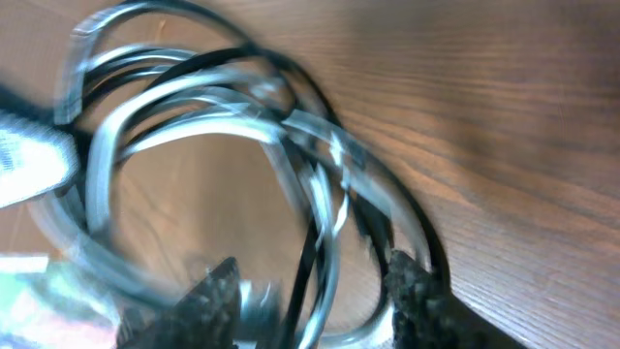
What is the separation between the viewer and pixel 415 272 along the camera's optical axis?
83 millimetres

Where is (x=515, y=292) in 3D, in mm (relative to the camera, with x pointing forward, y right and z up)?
(191, 128, -73)

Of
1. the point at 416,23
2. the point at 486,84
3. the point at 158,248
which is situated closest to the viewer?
the point at 486,84

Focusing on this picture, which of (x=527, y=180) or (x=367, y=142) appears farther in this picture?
(x=367, y=142)

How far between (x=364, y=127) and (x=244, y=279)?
0.231 metres

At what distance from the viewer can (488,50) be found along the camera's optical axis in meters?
0.229

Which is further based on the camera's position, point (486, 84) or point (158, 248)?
point (158, 248)

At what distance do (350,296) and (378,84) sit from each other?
0.632ft

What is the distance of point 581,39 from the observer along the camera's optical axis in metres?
0.192

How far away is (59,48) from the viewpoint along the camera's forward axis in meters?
0.699

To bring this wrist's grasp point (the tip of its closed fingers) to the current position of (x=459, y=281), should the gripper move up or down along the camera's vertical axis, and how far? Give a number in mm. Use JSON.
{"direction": "down", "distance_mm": 39}

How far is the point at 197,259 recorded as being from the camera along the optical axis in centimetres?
46.8

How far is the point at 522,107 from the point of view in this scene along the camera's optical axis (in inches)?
8.15

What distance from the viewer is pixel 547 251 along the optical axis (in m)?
0.184

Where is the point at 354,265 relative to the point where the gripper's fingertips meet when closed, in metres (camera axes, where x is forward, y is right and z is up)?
(0.181, 0.041, -0.046)

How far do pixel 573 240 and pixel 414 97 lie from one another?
0.148 meters

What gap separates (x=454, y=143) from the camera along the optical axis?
234mm

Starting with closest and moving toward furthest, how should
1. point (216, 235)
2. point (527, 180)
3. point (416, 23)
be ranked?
point (527, 180) → point (416, 23) → point (216, 235)

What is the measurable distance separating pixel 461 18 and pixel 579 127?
122 mm

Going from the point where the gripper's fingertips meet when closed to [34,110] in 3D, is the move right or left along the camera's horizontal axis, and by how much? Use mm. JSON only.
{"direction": "left", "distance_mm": 104}

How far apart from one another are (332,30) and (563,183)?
267mm

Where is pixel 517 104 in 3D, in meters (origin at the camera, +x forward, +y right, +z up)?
(0.210, 0.142, 0.046)

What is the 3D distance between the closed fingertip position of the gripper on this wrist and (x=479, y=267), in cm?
16.3

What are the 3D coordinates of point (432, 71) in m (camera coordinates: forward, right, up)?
(0.257, 0.103, 0.084)

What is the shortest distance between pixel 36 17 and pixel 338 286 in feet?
2.741

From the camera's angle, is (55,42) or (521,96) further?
(55,42)

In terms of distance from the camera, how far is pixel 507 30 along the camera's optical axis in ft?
0.732
